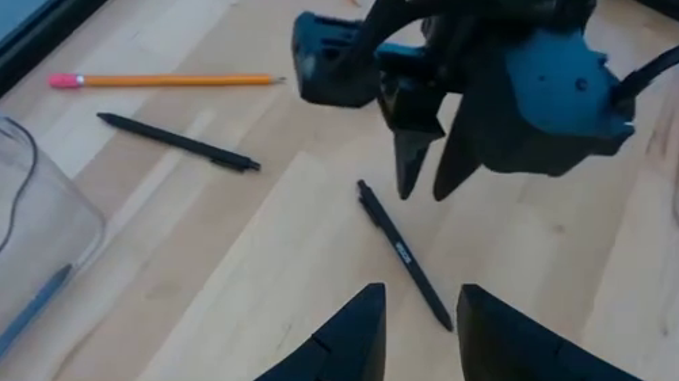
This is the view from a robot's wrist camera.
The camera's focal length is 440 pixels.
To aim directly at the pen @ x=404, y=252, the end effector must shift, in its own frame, down.
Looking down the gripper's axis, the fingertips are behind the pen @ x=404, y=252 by 23.3cm.
